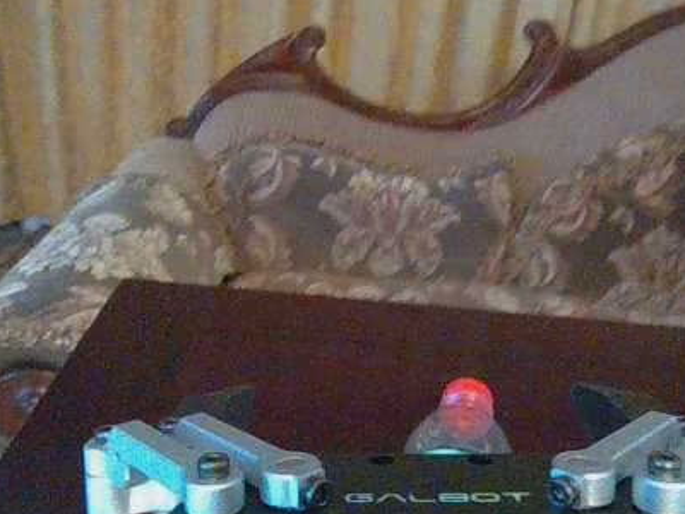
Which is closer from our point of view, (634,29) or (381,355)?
(381,355)

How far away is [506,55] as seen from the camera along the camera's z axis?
83.41 inches

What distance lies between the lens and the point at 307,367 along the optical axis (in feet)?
1.647

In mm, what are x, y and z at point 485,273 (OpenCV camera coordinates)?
(335, 37, 1561)

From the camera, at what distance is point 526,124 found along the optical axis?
5.582 feet

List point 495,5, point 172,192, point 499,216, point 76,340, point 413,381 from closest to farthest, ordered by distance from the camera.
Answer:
point 413,381, point 76,340, point 172,192, point 499,216, point 495,5

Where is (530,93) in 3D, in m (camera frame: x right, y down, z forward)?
(0.483, -0.421, 1.697)

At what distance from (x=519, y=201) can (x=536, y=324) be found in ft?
3.558

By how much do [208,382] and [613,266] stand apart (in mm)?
1239

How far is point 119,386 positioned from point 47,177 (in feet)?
6.864

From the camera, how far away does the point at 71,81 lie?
2224 mm

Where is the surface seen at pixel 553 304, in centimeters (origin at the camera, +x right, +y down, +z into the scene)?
(48.4, 10.7, 151.6)

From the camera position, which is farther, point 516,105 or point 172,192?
point 516,105

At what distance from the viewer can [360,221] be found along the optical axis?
1504 mm

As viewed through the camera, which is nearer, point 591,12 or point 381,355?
point 381,355

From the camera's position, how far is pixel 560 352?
1.791ft

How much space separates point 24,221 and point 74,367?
2186 mm

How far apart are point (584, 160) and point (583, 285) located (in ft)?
1.023

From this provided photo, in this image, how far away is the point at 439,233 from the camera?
5.025 ft

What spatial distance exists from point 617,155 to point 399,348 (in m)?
1.198

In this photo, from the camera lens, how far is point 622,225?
1491 millimetres

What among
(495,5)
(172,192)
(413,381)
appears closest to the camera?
(413,381)

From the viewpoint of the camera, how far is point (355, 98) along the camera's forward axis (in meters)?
1.727
